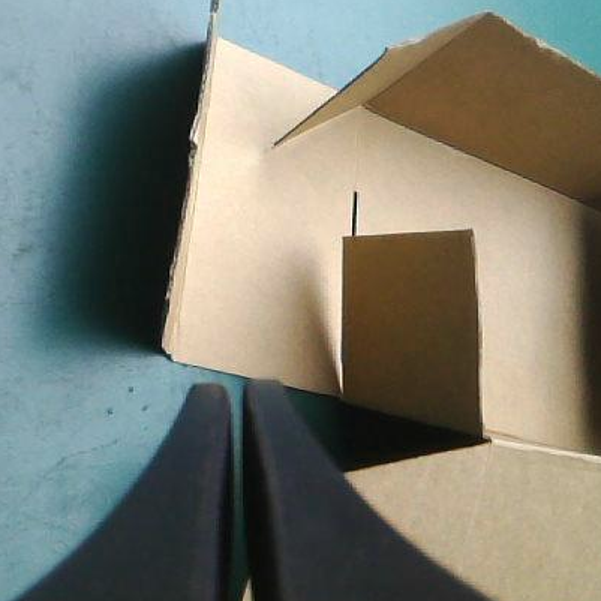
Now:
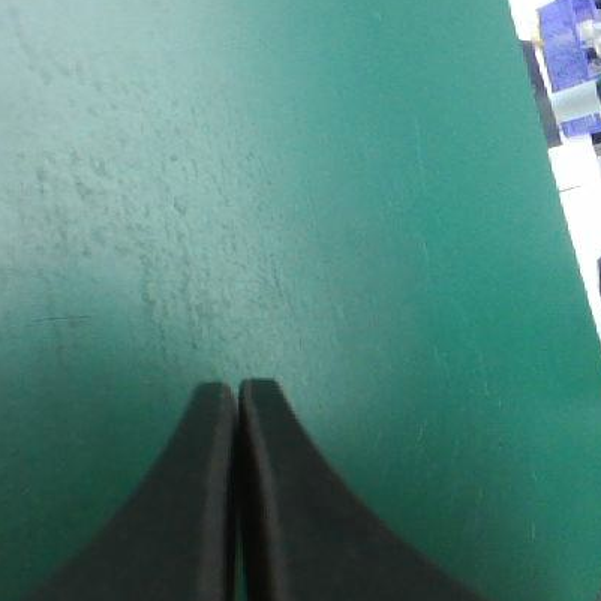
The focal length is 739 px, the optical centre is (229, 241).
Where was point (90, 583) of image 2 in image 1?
on the gripper
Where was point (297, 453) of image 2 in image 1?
on the gripper
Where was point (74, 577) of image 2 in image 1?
on the gripper
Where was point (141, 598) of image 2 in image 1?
on the gripper
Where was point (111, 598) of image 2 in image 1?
on the gripper
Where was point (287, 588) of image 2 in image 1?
on the gripper
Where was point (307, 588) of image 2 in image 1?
on the gripper
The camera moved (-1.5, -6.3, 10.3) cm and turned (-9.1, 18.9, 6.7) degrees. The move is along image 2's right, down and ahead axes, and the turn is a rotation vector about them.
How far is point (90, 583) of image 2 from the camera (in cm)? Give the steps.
Match in image 1: it moves with the camera, so can't triangulate
Depth by eye ≈ 6.7 cm
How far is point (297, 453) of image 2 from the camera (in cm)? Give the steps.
Match in image 1: it moves with the camera, so can't triangulate
Depth by eye ≈ 9.4 cm
